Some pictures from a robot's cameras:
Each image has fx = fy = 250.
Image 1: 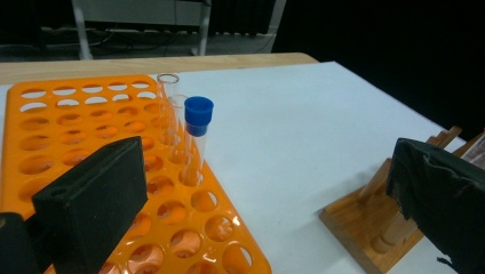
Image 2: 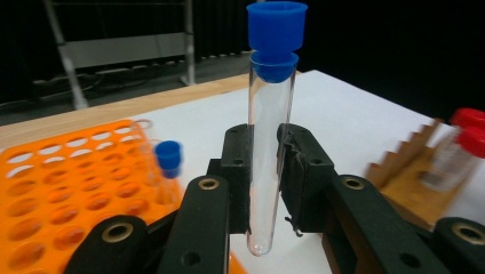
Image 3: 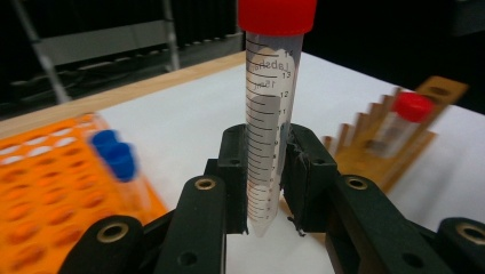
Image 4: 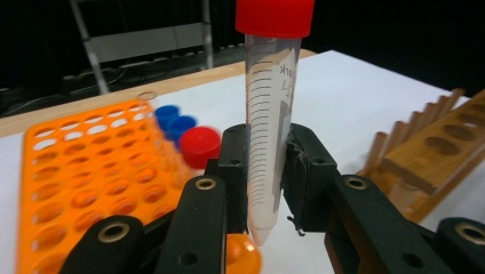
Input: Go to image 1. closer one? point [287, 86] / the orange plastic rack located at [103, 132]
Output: That would be the orange plastic rack located at [103, 132].
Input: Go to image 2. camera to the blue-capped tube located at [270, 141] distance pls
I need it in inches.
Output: Its depth is about 2.9 inches.
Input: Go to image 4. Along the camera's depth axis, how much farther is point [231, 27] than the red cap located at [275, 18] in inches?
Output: Looks like 87.7 inches.
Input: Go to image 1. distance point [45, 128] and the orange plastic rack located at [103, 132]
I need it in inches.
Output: Around 1.6 inches, point to point.
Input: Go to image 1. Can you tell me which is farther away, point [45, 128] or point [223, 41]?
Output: point [223, 41]
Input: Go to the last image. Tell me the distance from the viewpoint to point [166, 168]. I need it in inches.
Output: 8.1 inches or so.
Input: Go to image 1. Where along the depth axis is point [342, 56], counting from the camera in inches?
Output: Roughly 46.7 inches.
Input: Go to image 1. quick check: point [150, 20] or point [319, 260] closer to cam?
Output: The closer one is point [319, 260].
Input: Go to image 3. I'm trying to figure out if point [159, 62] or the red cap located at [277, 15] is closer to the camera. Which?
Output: That's the red cap located at [277, 15].
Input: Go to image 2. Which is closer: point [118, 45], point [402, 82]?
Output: Point [402, 82], it seems.
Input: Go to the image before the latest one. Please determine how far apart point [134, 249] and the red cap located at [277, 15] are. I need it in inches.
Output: I'd say 2.5 inches.
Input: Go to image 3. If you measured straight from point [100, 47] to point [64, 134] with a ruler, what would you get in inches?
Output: Estimated: 59.3 inches.
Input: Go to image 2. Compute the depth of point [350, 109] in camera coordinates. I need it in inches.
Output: It's 18.4 inches away.
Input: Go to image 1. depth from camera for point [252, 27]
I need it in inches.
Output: I'd estimate 95.9 inches.
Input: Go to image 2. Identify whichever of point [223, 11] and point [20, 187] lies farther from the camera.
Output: Farther: point [223, 11]
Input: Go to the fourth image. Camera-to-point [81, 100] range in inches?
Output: Looks like 16.6 inches.
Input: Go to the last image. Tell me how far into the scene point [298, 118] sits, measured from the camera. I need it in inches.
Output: It's 14.2 inches away.
